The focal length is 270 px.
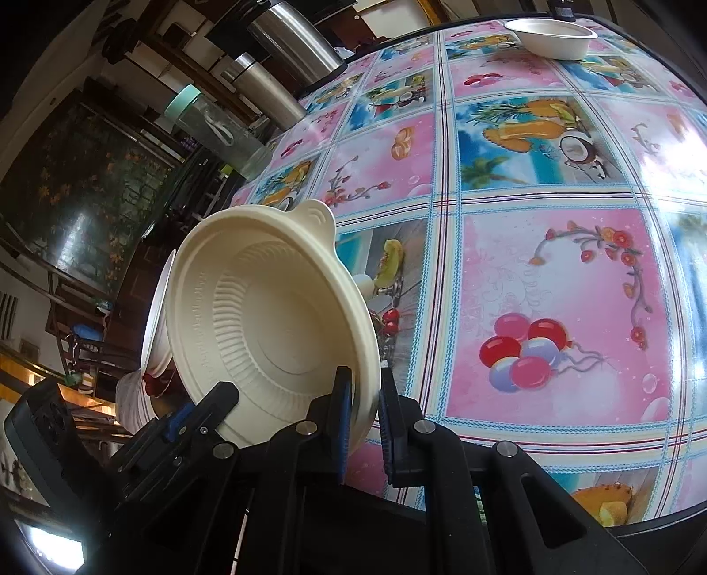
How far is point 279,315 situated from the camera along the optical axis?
0.504 ft

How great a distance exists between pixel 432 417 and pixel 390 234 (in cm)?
12.3

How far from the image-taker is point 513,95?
0.560 feet

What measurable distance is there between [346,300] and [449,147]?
0.571 ft

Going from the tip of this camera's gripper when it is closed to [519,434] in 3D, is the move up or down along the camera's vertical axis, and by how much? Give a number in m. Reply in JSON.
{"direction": "down", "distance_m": 0.023}

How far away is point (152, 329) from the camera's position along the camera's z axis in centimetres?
28.0

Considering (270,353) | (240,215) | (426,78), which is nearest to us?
(240,215)

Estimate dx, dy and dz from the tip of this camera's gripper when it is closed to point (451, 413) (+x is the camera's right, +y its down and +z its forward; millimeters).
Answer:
(44, 17, -8)

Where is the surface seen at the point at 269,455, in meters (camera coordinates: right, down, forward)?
(-0.025, 0.041, 0.064)

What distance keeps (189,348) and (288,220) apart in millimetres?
110

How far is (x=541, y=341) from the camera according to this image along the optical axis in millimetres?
110

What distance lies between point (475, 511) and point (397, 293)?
0.434 feet

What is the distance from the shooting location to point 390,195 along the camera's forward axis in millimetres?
201

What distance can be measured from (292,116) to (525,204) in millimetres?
458

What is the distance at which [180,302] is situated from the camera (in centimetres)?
13.9

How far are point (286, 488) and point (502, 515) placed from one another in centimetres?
5.3

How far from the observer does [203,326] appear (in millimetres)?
149

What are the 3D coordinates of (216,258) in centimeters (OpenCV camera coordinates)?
(-8.0, -2.5, 13.4)

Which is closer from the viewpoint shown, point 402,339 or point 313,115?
point 402,339

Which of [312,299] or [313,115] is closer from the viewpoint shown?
[312,299]

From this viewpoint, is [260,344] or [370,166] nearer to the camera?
[260,344]

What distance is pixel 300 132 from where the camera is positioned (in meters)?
0.383

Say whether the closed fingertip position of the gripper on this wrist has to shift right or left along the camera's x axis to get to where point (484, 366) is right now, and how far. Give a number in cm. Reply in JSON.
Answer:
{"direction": "right", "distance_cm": 5.9}

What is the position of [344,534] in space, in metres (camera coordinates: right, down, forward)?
(-0.009, 0.131, 0.115)

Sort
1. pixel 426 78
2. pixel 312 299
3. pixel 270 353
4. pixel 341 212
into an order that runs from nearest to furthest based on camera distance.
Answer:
pixel 312 299 < pixel 270 353 < pixel 341 212 < pixel 426 78

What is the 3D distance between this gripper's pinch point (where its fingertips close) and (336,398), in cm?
3.9

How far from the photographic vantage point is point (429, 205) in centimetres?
17.6
